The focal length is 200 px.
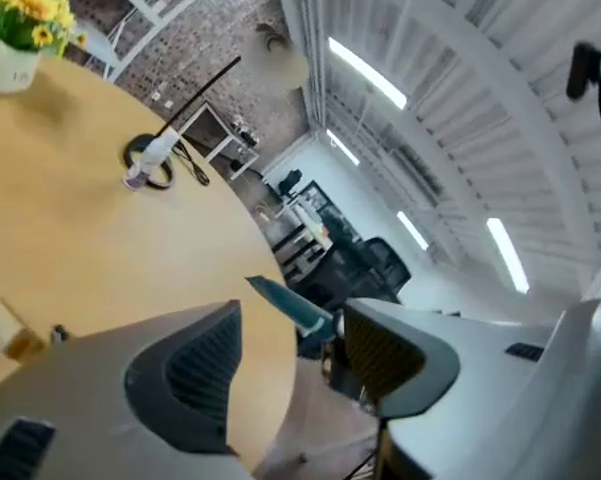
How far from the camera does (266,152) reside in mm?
4803

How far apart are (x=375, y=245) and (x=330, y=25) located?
3337 mm

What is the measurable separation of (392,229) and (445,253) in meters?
1.627

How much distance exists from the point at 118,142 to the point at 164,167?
0.138 metres

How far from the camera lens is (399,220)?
4.728 metres

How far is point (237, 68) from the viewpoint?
208.4 cm

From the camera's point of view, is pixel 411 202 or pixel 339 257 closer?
pixel 339 257

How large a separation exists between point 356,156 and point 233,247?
4805 millimetres

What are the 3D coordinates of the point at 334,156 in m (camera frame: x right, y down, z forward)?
(0.865, -2.060, 4.654)

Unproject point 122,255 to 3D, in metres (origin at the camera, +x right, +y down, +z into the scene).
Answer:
(-0.256, 0.035, 0.235)

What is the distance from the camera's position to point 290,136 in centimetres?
472.0

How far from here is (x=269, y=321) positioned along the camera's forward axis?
0.475m

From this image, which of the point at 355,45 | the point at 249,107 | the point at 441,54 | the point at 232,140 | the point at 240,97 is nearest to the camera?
the point at 441,54

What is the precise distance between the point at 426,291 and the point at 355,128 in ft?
14.661

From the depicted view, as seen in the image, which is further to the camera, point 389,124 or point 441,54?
point 389,124

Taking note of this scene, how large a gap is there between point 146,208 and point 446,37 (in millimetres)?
2189

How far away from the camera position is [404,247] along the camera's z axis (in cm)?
483.8

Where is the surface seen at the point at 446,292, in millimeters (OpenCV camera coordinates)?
(3724, 1496, 4592)

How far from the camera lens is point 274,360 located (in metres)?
0.397

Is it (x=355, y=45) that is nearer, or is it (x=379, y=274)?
(x=379, y=274)

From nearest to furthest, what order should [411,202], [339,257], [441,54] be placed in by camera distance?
[339,257] < [441,54] < [411,202]

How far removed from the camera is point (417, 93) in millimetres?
2037

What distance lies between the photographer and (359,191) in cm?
472.0
